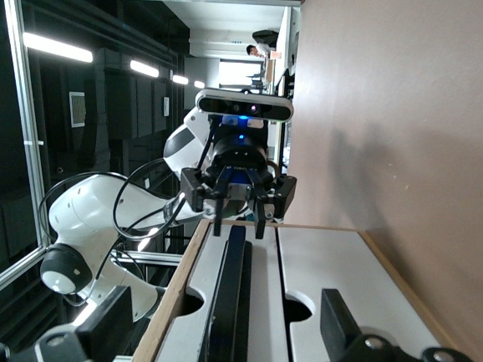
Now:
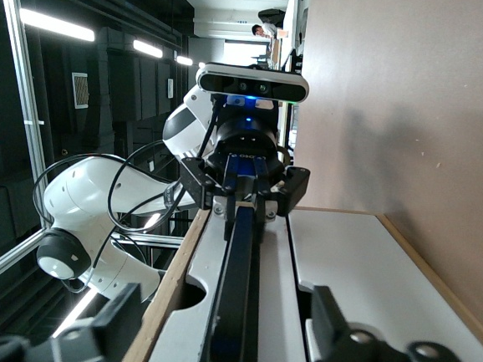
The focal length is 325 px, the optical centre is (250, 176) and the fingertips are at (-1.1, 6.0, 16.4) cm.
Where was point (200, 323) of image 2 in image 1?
[199, 326]
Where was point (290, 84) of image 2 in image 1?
[277, 106]
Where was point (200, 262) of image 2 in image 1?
[199, 275]
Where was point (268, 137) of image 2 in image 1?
[259, 152]
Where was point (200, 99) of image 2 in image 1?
[199, 119]
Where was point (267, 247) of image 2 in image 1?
[258, 262]
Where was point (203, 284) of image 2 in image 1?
[201, 294]
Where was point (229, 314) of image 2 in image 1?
[223, 315]
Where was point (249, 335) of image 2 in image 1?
[239, 335]
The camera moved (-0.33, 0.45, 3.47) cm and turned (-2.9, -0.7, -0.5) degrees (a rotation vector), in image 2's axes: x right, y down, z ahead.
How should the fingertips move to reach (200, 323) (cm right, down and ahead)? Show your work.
Match in image 1: (199, 326)
Lens distortion: small
Corrected for the turn = (199, 326) rotated by (2.9, 0.7, 0.5) degrees = (203, 306)
Disparity in y = 306 − 323 = -17 px
Pixels from centre = 306 − 176 = 130 px
Depth = (focal length × move down − pixels from centre × move ahead) / disparity = (325 × 0.45 − 130 × 3.47) / (-17) = (146.25 − 451.1) / (-17) = -304.85 / (-17) = 17.9 cm
Right of the camera = (x − centre x) × depth / focal length = (200 − 250) × 17.9 / 325 = -2.8 cm
Down from the camera = (y − centre y) × depth / focal length = (323 − 176) × 17.9 / 325 = 8.1 cm
Offset = (right, down, depth) − fingertips = (-2.8, 8.1, 17.9) − (-1.1, 6.0, 16.4) = (-1.7, 2.1, 1.5) cm
Would the fingertips close on that exact spot? no
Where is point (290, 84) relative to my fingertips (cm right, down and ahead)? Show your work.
Match in image 1: (277, 106)
Lens distortion: small
Corrected for the turn = (277, 106) rotated by (2.9, 0.7, 0.5) degrees = (282, 89)
Disparity in x = 282 − 290 = -8 px, too small to triangulate
Depth by eye ≈ 30.4 cm
Right of the camera = (x − centre x) × depth / focal length = (290 − 250) × 30.4 / 325 = 3.7 cm
Down from the camera = (y − centre y) × depth / focal length = (84 − 176) × 30.4 / 325 = -8.6 cm
Offset = (right, down, depth) − fingertips = (3.7, -8.6, 30.4) − (-1.1, 6.0, 16.4) = (4.8, -14.6, 14.0) cm
Would the fingertips close on that exact spot? no
